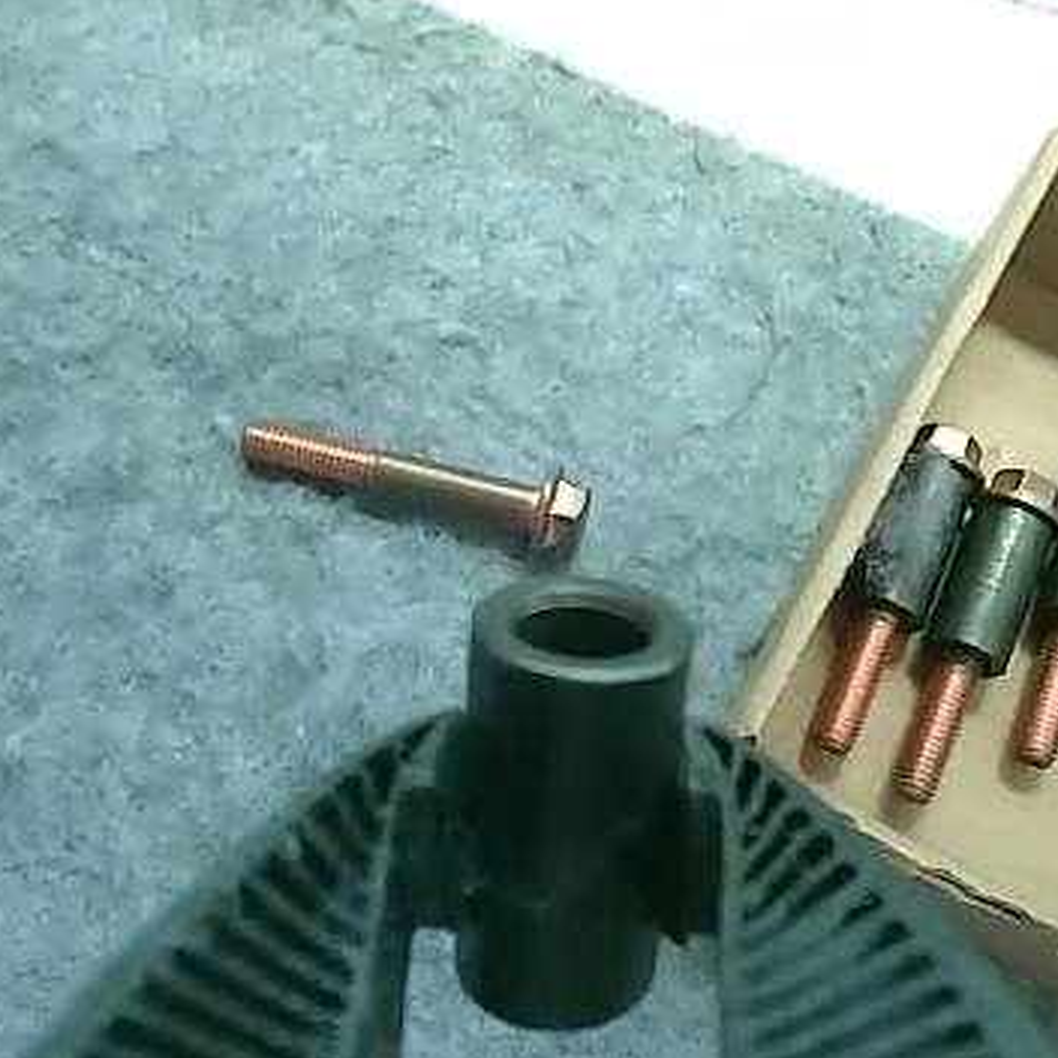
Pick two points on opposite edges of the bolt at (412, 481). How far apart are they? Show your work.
True size ≈ 7.6 cm
Edges: (240, 438), (584, 524)
Size in pixels = √((584 − 240)² + (524 − 438)²) = 355 px
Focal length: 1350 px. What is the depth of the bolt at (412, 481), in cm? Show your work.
Depth = focal length × true size / size in pixels = 1350 × 7.6 / 355 = 28.9 cm
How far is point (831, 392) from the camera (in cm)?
31.3
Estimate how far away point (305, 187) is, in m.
0.32
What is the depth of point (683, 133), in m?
0.33
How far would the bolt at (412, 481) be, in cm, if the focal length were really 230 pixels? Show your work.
Depth = focal length × true size / size in pixels = 230 × 7.6 / 355 = 4.9 cm
